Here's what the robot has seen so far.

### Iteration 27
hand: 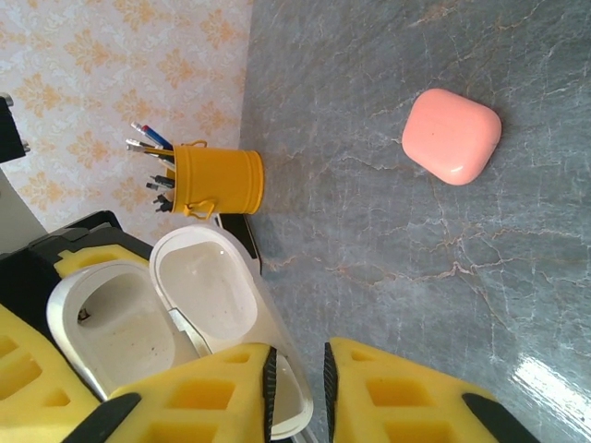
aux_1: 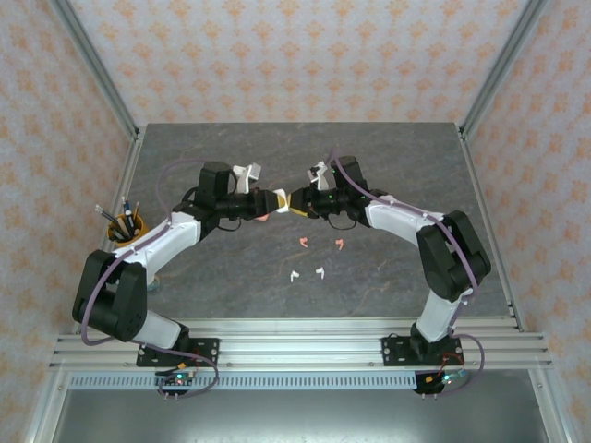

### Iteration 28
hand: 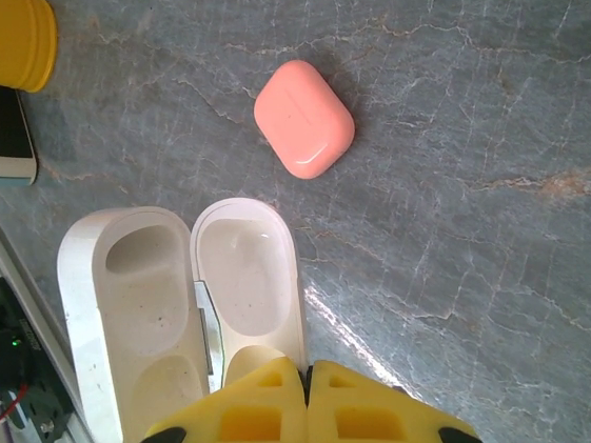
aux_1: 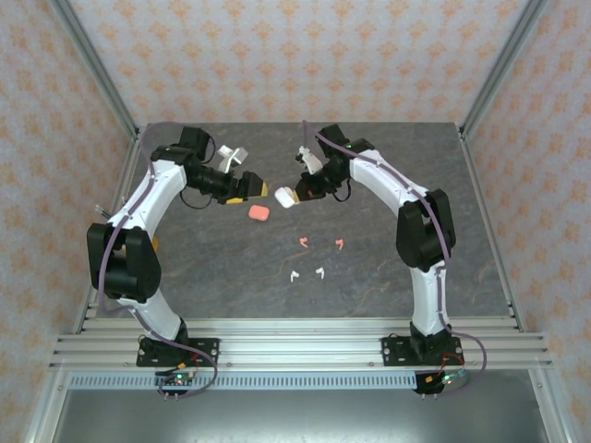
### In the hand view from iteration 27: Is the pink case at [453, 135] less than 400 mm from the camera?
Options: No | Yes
Yes

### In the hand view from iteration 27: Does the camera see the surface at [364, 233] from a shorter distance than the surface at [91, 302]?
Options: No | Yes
No

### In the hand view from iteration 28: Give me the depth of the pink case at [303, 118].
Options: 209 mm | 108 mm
209 mm

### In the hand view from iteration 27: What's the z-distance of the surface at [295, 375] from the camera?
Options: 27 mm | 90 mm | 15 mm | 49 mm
90 mm

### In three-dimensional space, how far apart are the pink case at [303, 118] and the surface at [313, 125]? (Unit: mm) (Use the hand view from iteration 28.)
7 mm

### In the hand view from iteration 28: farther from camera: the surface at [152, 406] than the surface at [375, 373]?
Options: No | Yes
No

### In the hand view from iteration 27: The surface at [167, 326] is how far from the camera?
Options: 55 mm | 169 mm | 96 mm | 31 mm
96 mm

